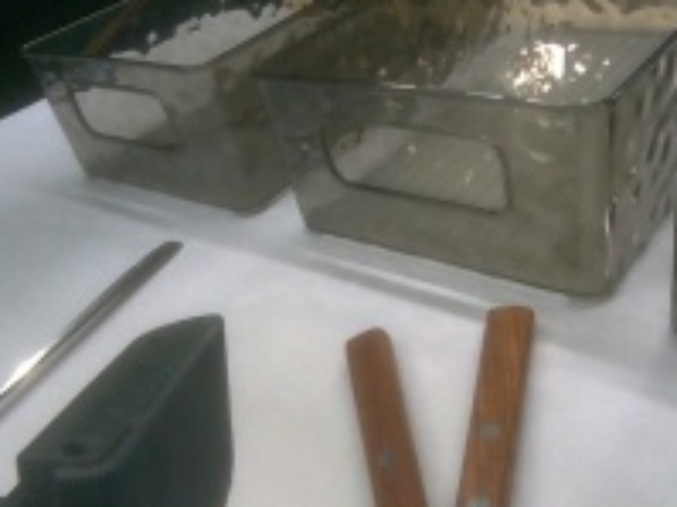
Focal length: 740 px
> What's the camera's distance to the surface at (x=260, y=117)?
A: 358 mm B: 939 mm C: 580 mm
A
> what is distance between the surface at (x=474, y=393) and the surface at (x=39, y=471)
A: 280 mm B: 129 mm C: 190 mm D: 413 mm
C
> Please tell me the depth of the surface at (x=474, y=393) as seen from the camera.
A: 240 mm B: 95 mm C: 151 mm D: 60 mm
A
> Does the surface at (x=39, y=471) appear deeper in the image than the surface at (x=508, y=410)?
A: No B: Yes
A
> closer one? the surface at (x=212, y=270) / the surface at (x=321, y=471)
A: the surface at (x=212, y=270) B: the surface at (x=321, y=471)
B
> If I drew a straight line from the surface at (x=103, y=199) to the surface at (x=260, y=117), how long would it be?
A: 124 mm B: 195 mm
A
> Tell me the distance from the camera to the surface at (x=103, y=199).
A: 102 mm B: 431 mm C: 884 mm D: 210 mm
B
